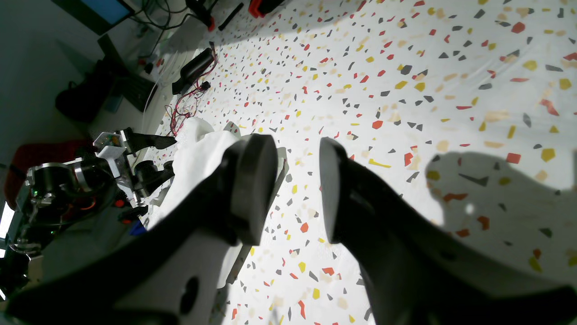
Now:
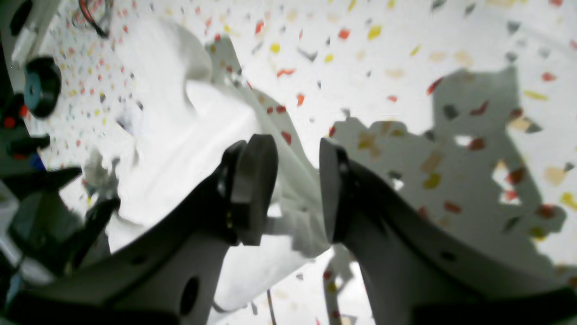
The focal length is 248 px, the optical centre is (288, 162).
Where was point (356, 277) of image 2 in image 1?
[291, 232]
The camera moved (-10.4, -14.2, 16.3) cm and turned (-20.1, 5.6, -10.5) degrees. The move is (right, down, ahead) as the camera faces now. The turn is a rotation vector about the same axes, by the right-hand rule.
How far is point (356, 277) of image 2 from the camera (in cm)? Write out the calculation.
In image 1: (291, 232)
Lens distortion: small
With the camera's turn undone = (291, 232) rotated by (20.1, -5.6, 10.5) degrees = (262, 141)
Disparity in y = 141 - 277 = -136 px
Pixels from centre = 141 - 162 = -21 px
Depth = (focal length * move down - pixels from centre * move ahead) / disparity = (248 * (-14.2) - (-21) * 16.3) / (-136) = (-3521.6 - (-342.3)) / (-136) = -3179.3 / (-136) = 23.4 cm
